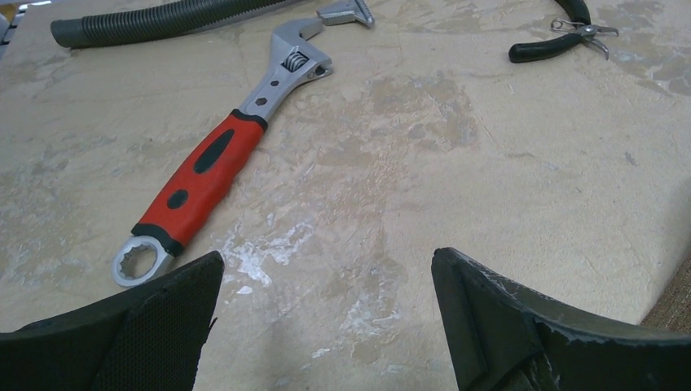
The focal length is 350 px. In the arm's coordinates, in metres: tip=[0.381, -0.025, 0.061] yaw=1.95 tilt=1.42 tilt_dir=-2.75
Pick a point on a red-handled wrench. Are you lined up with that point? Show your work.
Red-handled wrench: pixel (213, 167)
Spot straight below the gripper: (342, 296)
Offset right in the image ≈ -0.082 m
Offset up in the image ≈ 0.079 m
Image right, in the arm's axes = (cos(yaw), sin(yaw)) = (cos(1.95), sin(1.95)) = (-0.370, 0.929)
Image up, in the arm's axes = (-sin(yaw), cos(yaw)) = (-0.929, -0.370)
Move = offset right * image right + offset up * image up = -0.082 * (-0.370, 0.929) + 0.079 * (-0.929, -0.370) = (-0.043, -0.105) m
Target = tip + move = (0.381, -0.025) + (-0.043, -0.105) = (0.338, -0.130) m
Length of the move = sqrt((-0.043)^2 + (-0.105)^2) = 0.113 m
Lined up (within 0.02 m)? 0.113 >= 0.02, so no
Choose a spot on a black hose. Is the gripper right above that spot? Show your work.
Black hose: pixel (156, 19)
Spot straight below the gripper: (342, 296)
Offset right in the image ≈ -0.167 m
Offset up in the image ≈ 0.243 m
Image right, in the arm's axes = (cos(yaw), sin(yaw)) = (cos(1.95), sin(1.95)) = (-0.370, 0.929)
Image up, in the arm's axes = (-sin(yaw), cos(yaw)) = (-0.929, -0.370)
Move = offset right * image right + offset up * image up = -0.167 * (-0.370, 0.929) + 0.243 * (-0.929, -0.370) = (-0.164, -0.245) m
Target = tip + move = (0.381, -0.025) + (-0.164, -0.245) = (0.217, -0.270) m
Length of the move = sqrt((-0.164)^2 + (-0.245)^2) = 0.295 m
Lined up (within 0.02 m)? 0.295 >= 0.02, so no
